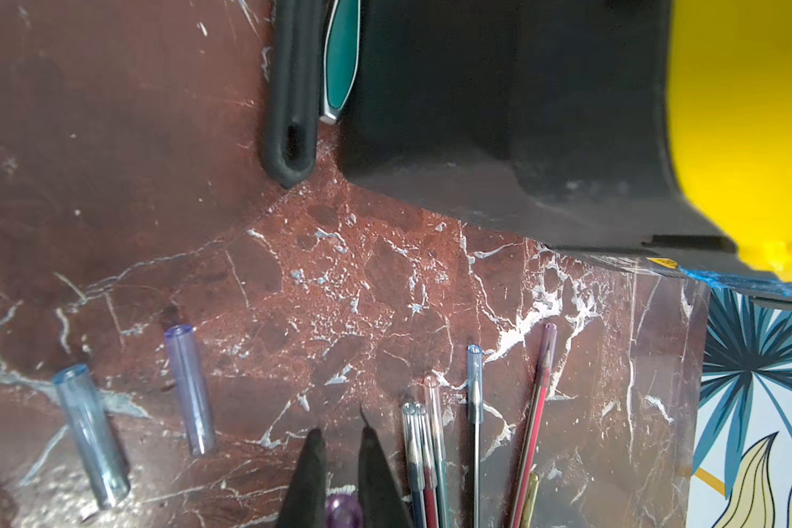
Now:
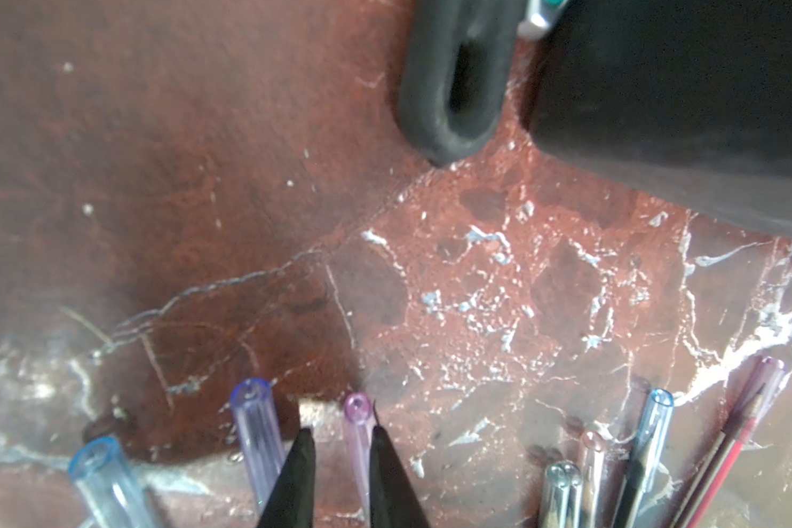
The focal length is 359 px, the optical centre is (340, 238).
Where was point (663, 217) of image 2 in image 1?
[443, 225]
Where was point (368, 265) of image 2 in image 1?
[253, 251]
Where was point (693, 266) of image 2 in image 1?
[473, 258]
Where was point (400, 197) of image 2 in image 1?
[269, 209]
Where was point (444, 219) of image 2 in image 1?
[299, 223]
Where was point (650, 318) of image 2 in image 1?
[453, 293]
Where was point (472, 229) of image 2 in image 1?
[318, 230]
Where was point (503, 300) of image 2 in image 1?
[346, 277]
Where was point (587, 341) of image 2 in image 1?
[412, 308]
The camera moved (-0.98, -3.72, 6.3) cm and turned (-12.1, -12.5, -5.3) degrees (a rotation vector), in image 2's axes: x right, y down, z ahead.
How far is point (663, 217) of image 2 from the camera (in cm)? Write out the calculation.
Same point in image 1: (443, 225)
Lens distortion: small
Corrected for the turn = (443, 225) rotated by (12.1, 12.5, 5.3) degrees = (544, 157)
Disparity in x = 544 − 663 = -119 px
Pixels from centre = 544 − 340 = 204 px
Depth = (focal length × move right − pixels from centre × move ahead) / disparity = (359 × (-0.98) − 204 × 6.3) / (-119) = (-351.82 − 1285.2) / (-119) = -1637.02 / (-119) = 13.8 cm
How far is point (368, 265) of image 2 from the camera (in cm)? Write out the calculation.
Same point in image 1: (253, 251)
Lens distortion: small
Corrected for the turn = (253, 251) rotated by (12.1, 12.5, 5.3) degrees = (335, 171)
Disparity in y = 171 − 265 = -94 px
Pixels from centre = 171 − 238 = -67 px
Depth = (focal length × move down − pixels from centre × move ahead) / disparity = (359 × (-3.72) − (-67) × 6.3) / (-94) = (-1335.48 − (-422.1)) / (-94) = -913.38 / (-94) = 9.7 cm
